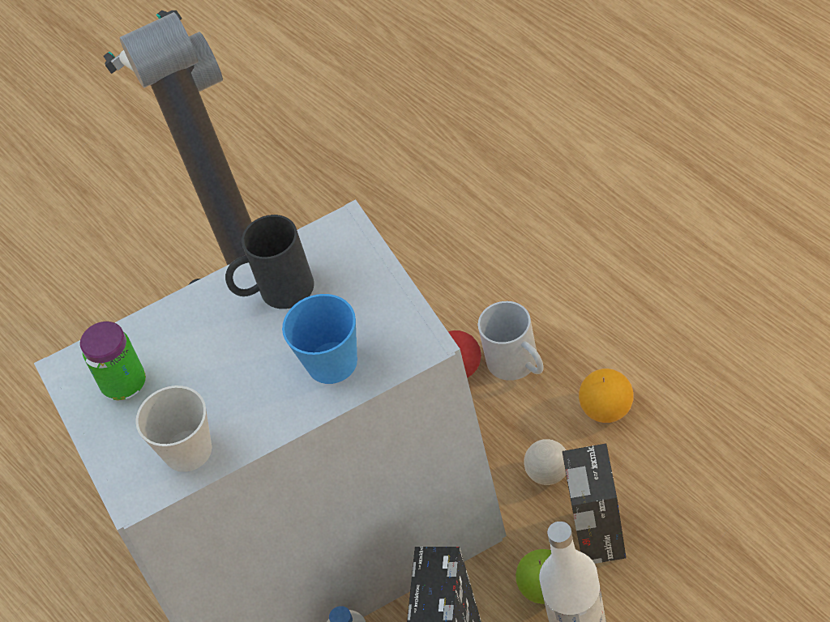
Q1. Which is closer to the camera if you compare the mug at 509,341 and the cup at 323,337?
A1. The cup is nearer.

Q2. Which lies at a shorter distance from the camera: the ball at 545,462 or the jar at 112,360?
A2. The jar, it seems.

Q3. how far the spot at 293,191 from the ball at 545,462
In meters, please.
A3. Somewhere around 0.74 m.

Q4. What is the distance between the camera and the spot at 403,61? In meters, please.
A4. Approximately 3.34 m.

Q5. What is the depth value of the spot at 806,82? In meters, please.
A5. Its depth is about 3.16 m.

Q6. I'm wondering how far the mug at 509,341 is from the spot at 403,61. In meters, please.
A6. Close to 0.65 m.

